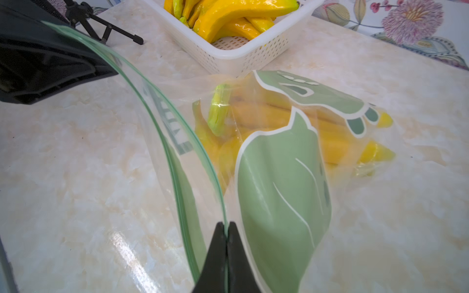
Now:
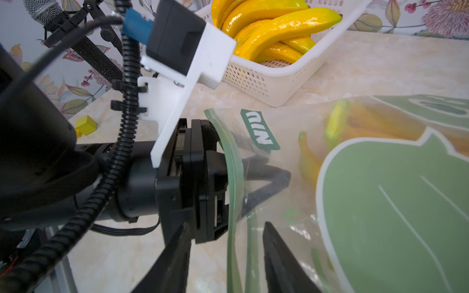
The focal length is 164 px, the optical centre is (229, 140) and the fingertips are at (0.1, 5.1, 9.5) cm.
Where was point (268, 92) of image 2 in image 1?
[221, 73]
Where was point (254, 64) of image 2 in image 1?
[202, 41]
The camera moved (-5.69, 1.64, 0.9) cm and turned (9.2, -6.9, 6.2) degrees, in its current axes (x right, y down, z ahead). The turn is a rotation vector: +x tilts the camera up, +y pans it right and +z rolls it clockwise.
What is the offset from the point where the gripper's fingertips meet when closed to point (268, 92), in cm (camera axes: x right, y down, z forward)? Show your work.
Same point in image 1: (221, 73)
Lens distortion: small
Without the rotation = (221, 73) rotated by (-9.2, 6.9, -6.2) degrees = (235, 102)
Shift in x = 235 - 268 = -33 px
Pixels from centre = 235 - 229 = 6 px
Depth = (focal length * move right - pixels from centre * move ahead) / shift = (164 * (-5.69) - 6 * 0.9) / (-33) = (-933.16 - 5.4) / (-33) = -938.56 / (-33) = 28.4 cm
Right of the camera ≈ 6.9 cm
Down from the camera ≈ -7.6 cm
From the fingertips = (right, down, depth) - fingertips = (6.9, -7.6, 28.4) - (0.1, 5.1, 9.5) = (6.8, -12.7, 18.9) cm
Between the fingers? no
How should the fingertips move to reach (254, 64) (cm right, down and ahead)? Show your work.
Same point in image 1: (202, 41)
Lens distortion: small
Without the rotation = (202, 41) rotated by (-9.2, 6.9, -6.2) degrees = (215, 77)
Shift in x = 215 - 254 = -39 px
Pixels from centre = 215 - 229 = -14 px
Depth = (focal length * move right - pixels from centre * move ahead) / shift = (164 * (-5.69) - (-14) * 0.9) / (-39) = (-933.16 - (-12.6)) / (-39) = -920.56 / (-39) = 23.6 cm
Right of the camera ≈ 3.7 cm
Down from the camera ≈ -10.2 cm
From the fingertips = (right, down, depth) - fingertips = (3.7, -10.2, 23.6) - (0.1, 5.1, 9.5) = (3.6, -15.3, 14.1) cm
Between the fingers? no
